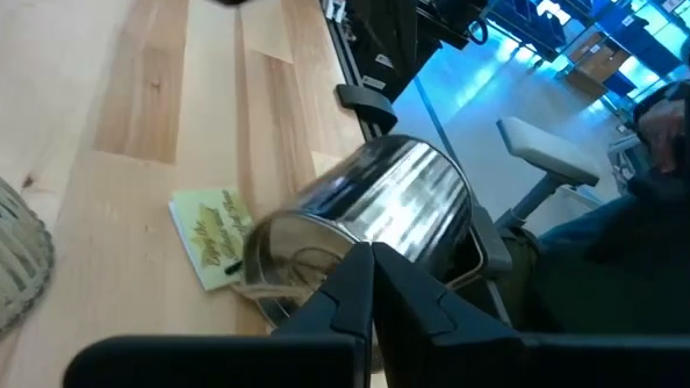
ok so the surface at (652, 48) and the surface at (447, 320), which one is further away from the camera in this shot surface at (652, 48)
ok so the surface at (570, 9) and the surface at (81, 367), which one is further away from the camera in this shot surface at (570, 9)
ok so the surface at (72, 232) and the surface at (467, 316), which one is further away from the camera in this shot surface at (72, 232)
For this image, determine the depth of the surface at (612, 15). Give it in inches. 138.8
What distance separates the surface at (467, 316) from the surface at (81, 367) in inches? 2.2
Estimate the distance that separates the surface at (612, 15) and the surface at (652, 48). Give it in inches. 18.5
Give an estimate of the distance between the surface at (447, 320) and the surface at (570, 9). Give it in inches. 176.7
